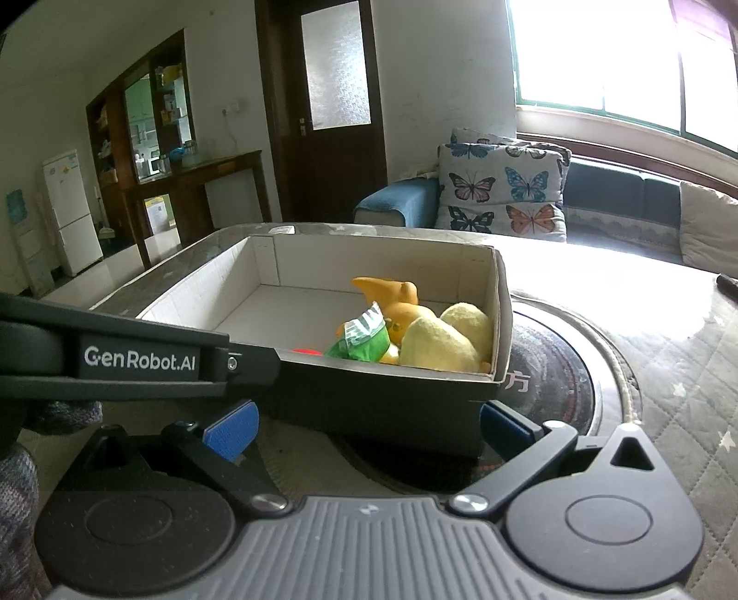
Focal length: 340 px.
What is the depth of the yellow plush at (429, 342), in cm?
21.9
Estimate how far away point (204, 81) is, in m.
2.031
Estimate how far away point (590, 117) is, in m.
1.690
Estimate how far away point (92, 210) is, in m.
3.209
